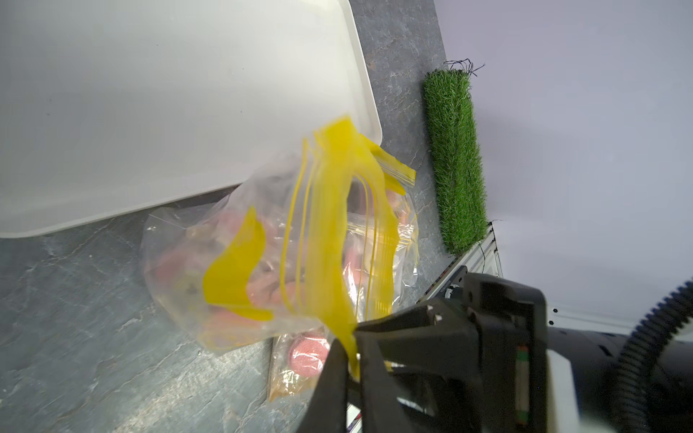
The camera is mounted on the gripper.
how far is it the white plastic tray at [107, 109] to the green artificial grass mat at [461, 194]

52.6 centimetres

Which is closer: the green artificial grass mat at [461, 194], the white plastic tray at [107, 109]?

the white plastic tray

